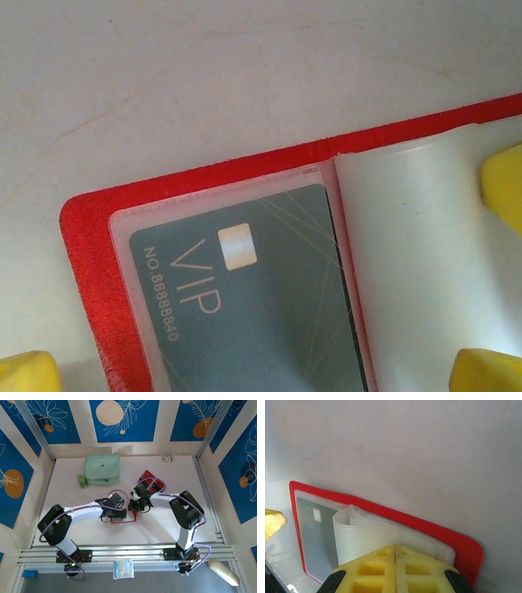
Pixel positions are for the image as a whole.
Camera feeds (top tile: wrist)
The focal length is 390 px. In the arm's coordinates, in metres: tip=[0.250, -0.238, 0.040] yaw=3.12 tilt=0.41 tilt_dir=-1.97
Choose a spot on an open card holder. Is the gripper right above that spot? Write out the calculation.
Open card holder: at (88, 286)
Where the gripper would land: (246, 352)
Offset right in the picture ≈ -0.040 m
Offset up in the picture ≈ 0.020 m
Picture right, in the arm's axes = (cos(yaw), sin(yaw)) = (cos(3.12), sin(3.12)) = (-1.000, 0.022)
Picture up, in the arm's axes = (-sin(yaw), cos(yaw)) = (-0.022, -1.000)
Move = offset right × picture right + offset up × picture up = -0.040 × (-1.000, 0.022) + 0.020 × (-0.022, -1.000) = (0.040, -0.021) m
Target = tip + move = (0.250, -0.238) + (0.040, -0.021) = (0.290, -0.259) m
Distance to move = √(0.040² + (-0.021)²) = 0.045 m
Lined up (within 0.02 m)? 0.045 ≥ 0.02, so no
